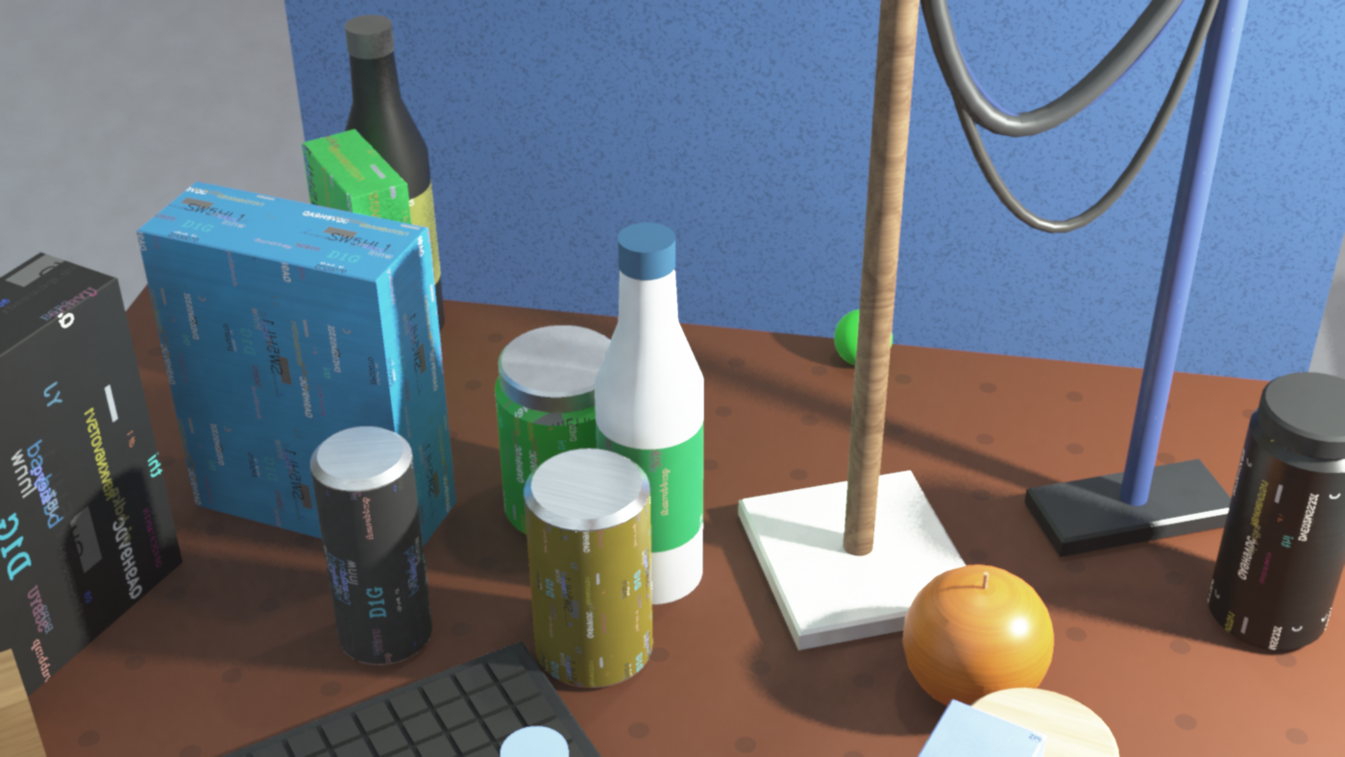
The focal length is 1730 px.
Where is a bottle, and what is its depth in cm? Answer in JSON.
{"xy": [656, 405], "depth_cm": 92.7}
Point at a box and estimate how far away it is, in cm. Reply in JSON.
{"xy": [294, 346], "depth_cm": 97.2}
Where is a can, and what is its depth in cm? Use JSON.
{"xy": [590, 567], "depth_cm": 89.8}
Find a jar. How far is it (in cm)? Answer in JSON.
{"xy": [1285, 517], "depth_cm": 91.7}
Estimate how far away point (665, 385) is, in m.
0.926
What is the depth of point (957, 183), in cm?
150.7
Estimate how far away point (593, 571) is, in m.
0.900
